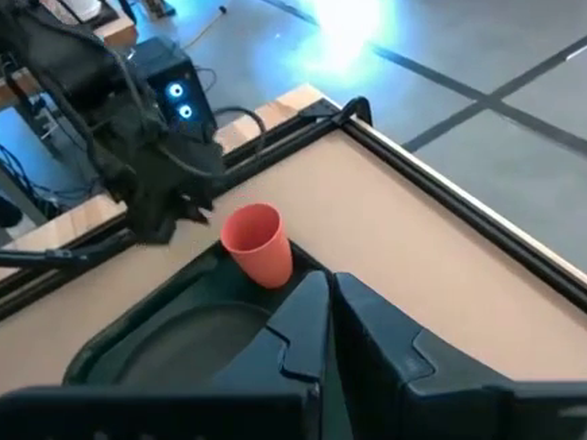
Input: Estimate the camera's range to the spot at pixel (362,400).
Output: 80 mm
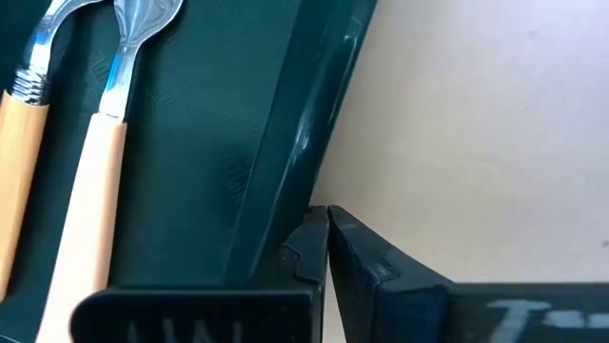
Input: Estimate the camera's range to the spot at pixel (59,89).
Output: 124 mm
